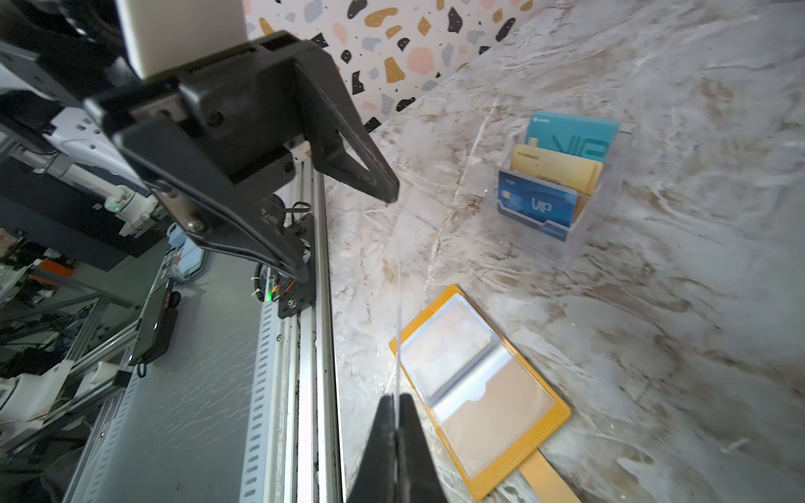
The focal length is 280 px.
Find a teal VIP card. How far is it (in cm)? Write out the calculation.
Position in the image: (577, 135)
Endpoints: (529, 123), (611, 142)
Span in the image = √((611 - 529)² + (142 - 123)²) = 84 px
Real span ≈ 8.2 cm
Depth = focal length · real span / span in the image = 280 · 8.2 / 84 = 27.3 cm
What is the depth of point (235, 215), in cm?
10.9
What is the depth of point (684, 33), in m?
0.358
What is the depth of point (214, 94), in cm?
12.3
